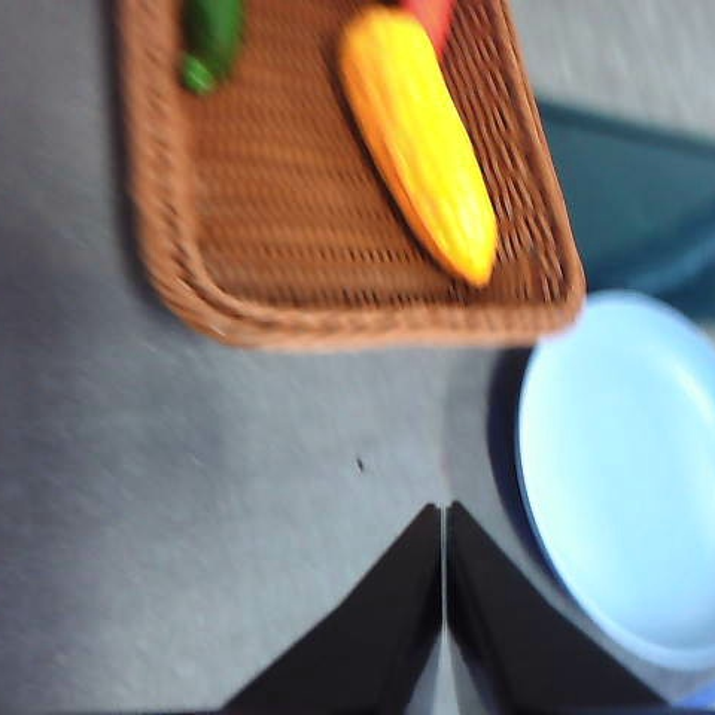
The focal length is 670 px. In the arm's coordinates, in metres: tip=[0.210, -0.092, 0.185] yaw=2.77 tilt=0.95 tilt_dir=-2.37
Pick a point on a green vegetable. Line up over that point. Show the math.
Green vegetable: at (212, 36)
Where the gripper would land: (222, 623)
Gap right in the image ≈ -0.051 m
Gap up in the image ≈ 0.226 m
Image right, in the arm's axes = (cos(yaw), sin(yaw)) = (cos(2.77), sin(2.77)) = (-0.932, 0.363)
Image up, in the arm's axes = (-sin(yaw), cos(yaw)) = (-0.363, -0.932)
Move = gap right · image right + gap up · image up = -0.051 · (-0.932, 0.363) + 0.226 · (-0.363, -0.932) = (-0.035, -0.229) m
Goal = tip + move = (0.210, -0.092) + (-0.035, -0.229) = (0.175, -0.321) m
Distance to move = √((-0.035)² + (-0.229)²) = 0.232 m
Lined up already (within 0.02 m)? 0.232 ≥ 0.02, so no
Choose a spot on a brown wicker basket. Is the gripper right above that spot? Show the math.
Brown wicker basket: at (256, 285)
Where the gripper would land: (222, 623)
Gap right in the image ≈ -0.010 m, ignoring height (the point only appears right of the landing spot because of the viewpoint)
Gap up in the image ≈ 0.136 m
Image right, in the arm's axes = (cos(yaw), sin(yaw)) = (cos(2.77), sin(2.77)) = (-0.932, 0.363)
Image up, in the arm's axes = (-sin(yaw), cos(yaw)) = (-0.363, -0.932)
Move = gap right · image right + gap up · image up = -0.010 · (-0.932, 0.363) + 0.136 · (-0.363, -0.932) = (-0.040, -0.130) m
Goal = tip + move = (0.210, -0.092) + (-0.040, -0.130) = (0.170, -0.222) m
Distance to move = √((-0.040)² + (-0.130)²) = 0.136 m
Lined up (within 0.02 m)? 0.136 ≥ 0.02, so no
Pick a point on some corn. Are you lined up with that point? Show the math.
Corn: at (420, 142)
Where the gripper would land: (222, 623)
Gap right in the image ≈ 0.047 m
Gap up in the image ≈ 0.208 m
Image right, in the arm's axes = (cos(yaw), sin(yaw)) = (cos(2.77), sin(2.77)) = (-0.932, 0.363)
Image up, in the arm's axes = (-sin(yaw), cos(yaw)) = (-0.363, -0.932)
Move = gap right · image right + gap up · image up = 0.047 · (-0.932, 0.363) + 0.208 · (-0.363, -0.932) = (-0.119, -0.177) m
Goal = tip + move = (0.210, -0.092) + (-0.119, -0.177) = (0.091, -0.269) m
Distance to move = √((-0.119)² + (-0.177)²) = 0.213 m
Lined up (within 0.02 m)? 0.213 ≥ 0.02, so no
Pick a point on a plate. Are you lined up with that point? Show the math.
Plate: at (650, 477)
Where the gripper would land: (222, 623)
Gap right in the image ≈ 0.235 m
Gap up in the image ≈ 0.092 m
Image right, in the arm's axes = (cos(yaw), sin(yaw)) = (cos(2.77), sin(2.77)) = (-0.932, 0.363)
Image up, in the arm's axes = (-sin(yaw), cos(yaw)) = (-0.363, -0.932)
Move = gap right · image right + gap up · image up = 0.235 · (-0.932, 0.363) + 0.092 · (-0.363, -0.932) = (-0.252, 0.000) m
Goal = tip + move = (0.210, -0.092) + (-0.252, 0.000) = (-0.042, -0.092) m
Distance to move = √((-0.252)² + 0.000²) = 0.252 m
Lined up (within 0.02 m)? 0.252 ≥ 0.02, so no
